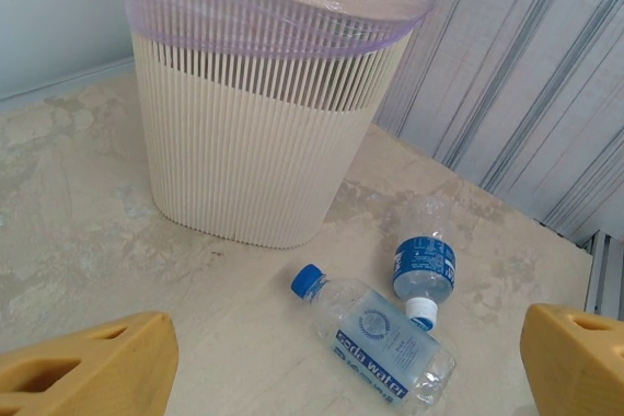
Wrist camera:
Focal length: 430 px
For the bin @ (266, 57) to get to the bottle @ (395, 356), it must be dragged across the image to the right.
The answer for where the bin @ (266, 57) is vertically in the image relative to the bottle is up.
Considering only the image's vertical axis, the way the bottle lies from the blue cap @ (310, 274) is down.
